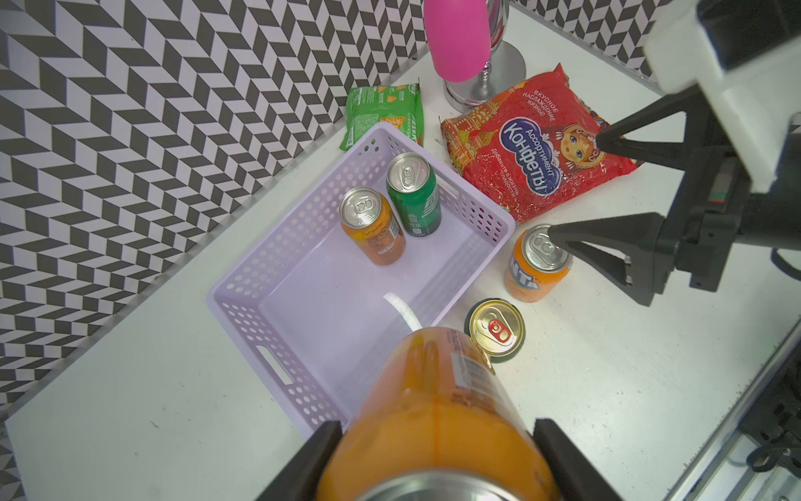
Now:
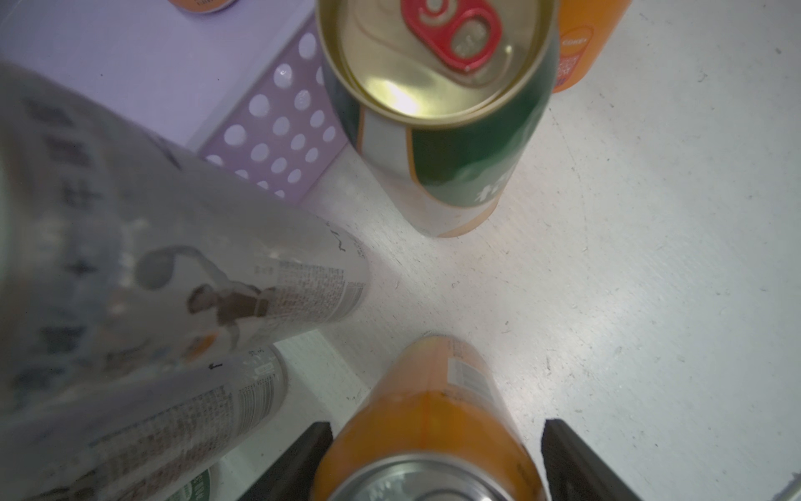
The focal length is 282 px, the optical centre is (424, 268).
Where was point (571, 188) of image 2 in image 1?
[543, 340]
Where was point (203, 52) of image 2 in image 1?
[377, 272]
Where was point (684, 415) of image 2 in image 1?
[607, 454]
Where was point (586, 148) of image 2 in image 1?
[548, 321]
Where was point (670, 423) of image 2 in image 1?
[601, 459]
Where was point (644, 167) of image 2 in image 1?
[575, 331]
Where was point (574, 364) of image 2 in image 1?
hidden
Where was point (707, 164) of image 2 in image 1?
[603, 330]
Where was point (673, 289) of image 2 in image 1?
[594, 389]
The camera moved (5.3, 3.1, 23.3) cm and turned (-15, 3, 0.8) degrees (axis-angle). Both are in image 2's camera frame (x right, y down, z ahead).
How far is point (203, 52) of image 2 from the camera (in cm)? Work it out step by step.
In image 1: (377, 272)
Lens distortion: small, but non-square pixels can throw off triangulation
Depth by eye ≈ 19.0 cm
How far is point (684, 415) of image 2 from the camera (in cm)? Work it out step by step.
In image 1: (607, 454)
Lens distortion: small, but non-square pixels can throw off triangulation
Depth by eye ≈ 16.7 cm
